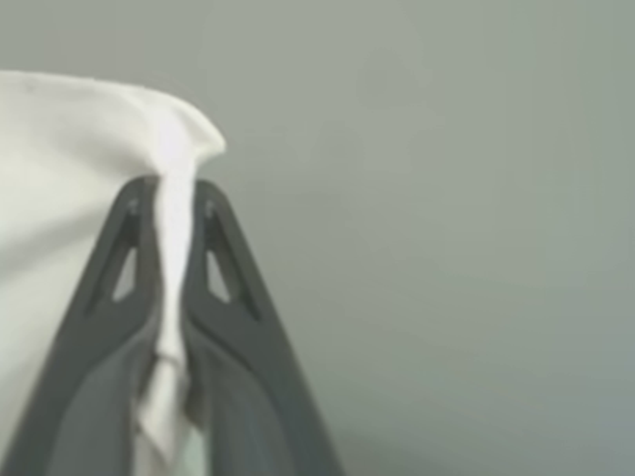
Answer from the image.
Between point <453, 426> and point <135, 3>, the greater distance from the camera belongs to point <453, 426>.
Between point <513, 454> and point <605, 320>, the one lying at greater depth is point <513, 454>.
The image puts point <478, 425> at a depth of 616 mm.
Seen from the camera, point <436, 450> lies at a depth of 644 mm.
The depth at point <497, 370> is 573 mm.
